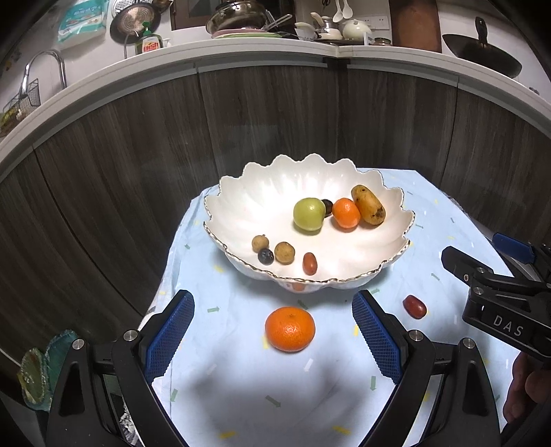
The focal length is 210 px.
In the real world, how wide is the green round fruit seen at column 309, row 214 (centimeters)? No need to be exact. 5
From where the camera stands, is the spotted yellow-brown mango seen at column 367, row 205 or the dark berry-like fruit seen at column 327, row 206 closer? spotted yellow-brown mango
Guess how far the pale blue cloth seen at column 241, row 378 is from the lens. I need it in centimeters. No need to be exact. 17
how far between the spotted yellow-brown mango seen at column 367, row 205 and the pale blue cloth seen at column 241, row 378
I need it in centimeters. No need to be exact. 27
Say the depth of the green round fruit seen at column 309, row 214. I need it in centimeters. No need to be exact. 28
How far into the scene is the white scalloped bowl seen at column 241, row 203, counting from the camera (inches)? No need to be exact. 13
